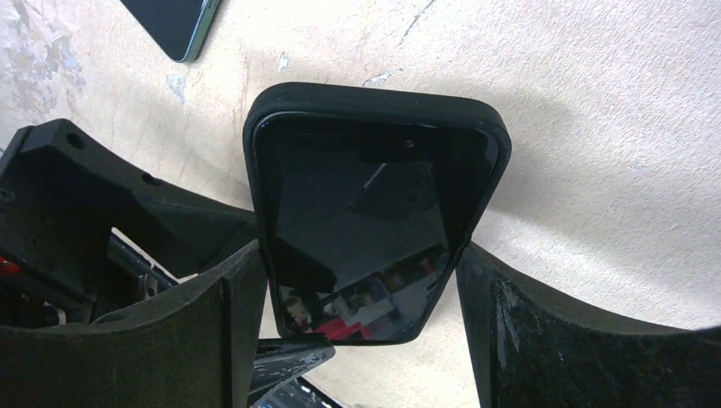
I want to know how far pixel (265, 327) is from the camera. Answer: 11.4 inches
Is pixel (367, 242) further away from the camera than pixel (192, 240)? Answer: no
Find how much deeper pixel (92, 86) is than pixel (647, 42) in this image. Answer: 5.7 inches
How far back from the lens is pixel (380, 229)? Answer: 5.1 inches
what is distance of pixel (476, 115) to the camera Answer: 4.0 inches
